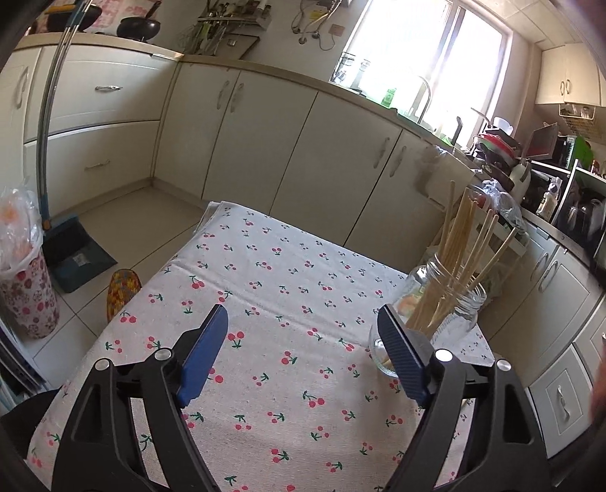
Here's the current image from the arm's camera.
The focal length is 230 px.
i need the depth for point (393,375) 19.5 cm.
What's the camera's distance to point (224,316)? 10.6 cm.
How far off is point (280,245) from whoever took this picture? 32.4 cm.
I'm trying to tell which is farther from the camera, point (382,317) or point (249,82). Point (249,82).
Could you estimate how far point (492,297) is from the camera? 74.5 cm.
What is the true 3D distance from point (280,245) to point (231,429)? 24.5 cm.
Less than 5 cm from the camera: is that where point (231,429) is? Write 1 for yes and 0 for no. 0
